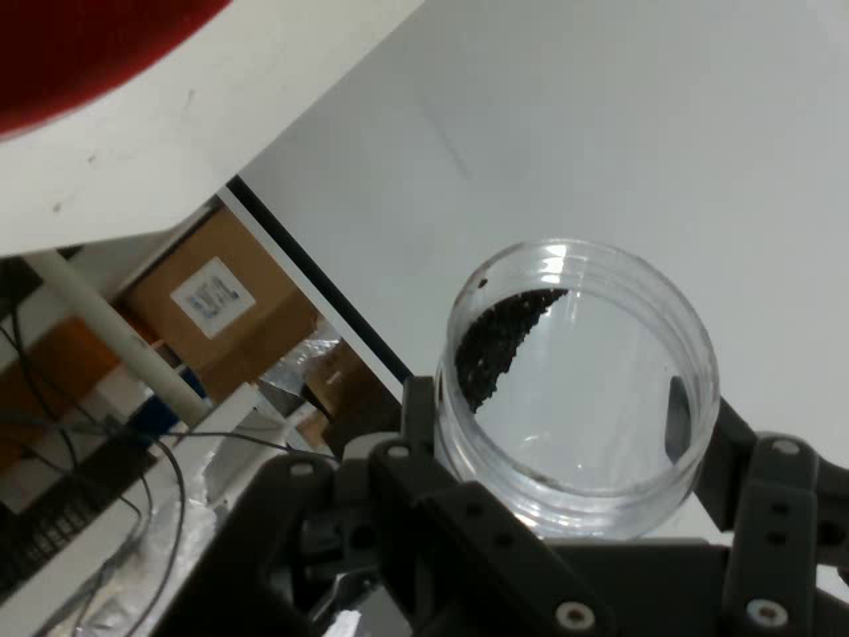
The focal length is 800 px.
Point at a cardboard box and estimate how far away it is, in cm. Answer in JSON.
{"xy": [219, 301], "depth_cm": 129.0}
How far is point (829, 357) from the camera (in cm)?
100.7
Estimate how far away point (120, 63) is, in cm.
23.0
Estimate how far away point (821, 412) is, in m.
1.030
